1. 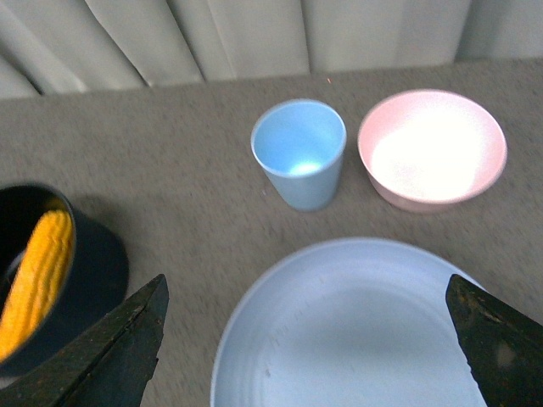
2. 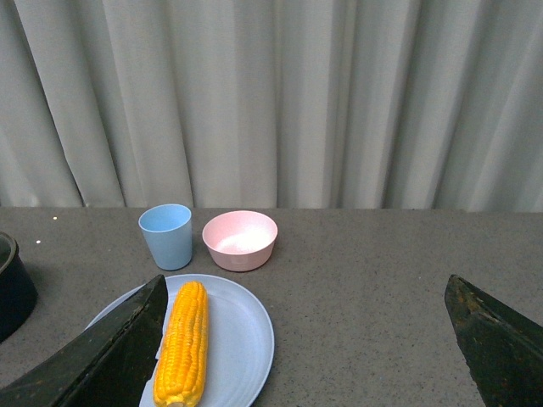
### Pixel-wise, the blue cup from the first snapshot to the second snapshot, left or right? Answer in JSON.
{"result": "left"}

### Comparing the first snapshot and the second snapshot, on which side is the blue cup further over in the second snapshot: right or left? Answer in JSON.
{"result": "left"}

